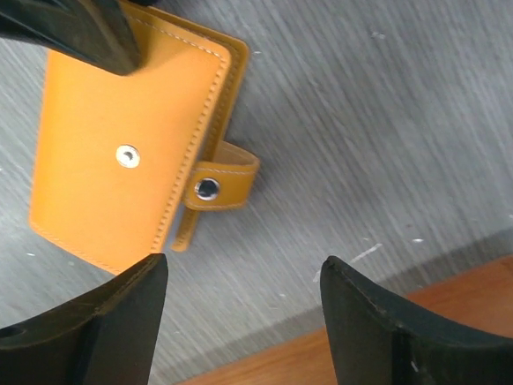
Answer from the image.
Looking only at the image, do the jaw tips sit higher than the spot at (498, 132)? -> No.
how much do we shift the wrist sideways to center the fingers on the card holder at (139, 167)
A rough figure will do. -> Just about 0.04 metres left.
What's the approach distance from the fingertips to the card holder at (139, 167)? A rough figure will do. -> Close to 0.03 metres.
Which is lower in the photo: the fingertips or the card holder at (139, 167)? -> In the photo, the fingertips appear lower than the card holder at (139, 167).
